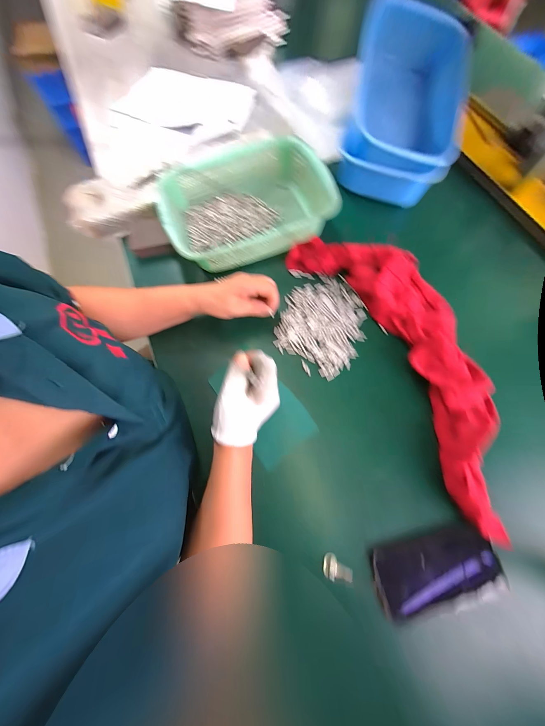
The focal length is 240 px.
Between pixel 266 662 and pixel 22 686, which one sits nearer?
pixel 22 686

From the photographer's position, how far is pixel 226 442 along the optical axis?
0.926ft

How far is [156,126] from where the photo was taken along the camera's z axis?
57.6 centimetres

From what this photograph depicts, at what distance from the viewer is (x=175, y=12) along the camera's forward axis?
67.4cm

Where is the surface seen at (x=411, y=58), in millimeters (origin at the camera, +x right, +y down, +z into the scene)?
(291, -638, 494)

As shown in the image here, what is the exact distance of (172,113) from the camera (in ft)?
1.868

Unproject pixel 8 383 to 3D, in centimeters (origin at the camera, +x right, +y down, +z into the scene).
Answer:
(-17.5, 1.4, 15.7)

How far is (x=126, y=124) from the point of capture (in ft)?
1.945

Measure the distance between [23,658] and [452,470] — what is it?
16.80 inches

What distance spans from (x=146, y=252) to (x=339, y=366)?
1.382ft

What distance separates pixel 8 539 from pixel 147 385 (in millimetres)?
157

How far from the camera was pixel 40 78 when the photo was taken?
113.3 centimetres

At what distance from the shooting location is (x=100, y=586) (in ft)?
0.545

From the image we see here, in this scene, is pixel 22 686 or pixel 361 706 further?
pixel 361 706

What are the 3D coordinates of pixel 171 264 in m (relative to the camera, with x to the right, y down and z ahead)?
(-0.201, -0.196, 0.470)

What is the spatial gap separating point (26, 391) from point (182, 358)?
0.245m

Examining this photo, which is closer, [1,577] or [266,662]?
[1,577]

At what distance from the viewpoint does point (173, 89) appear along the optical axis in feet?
2.002

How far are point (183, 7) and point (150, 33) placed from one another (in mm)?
125

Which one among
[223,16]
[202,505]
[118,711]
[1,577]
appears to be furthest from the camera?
[223,16]

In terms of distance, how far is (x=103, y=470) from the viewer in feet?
0.589

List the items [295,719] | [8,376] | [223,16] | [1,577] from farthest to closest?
[223,16]
[295,719]
[8,376]
[1,577]

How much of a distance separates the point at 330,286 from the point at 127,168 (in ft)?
2.319
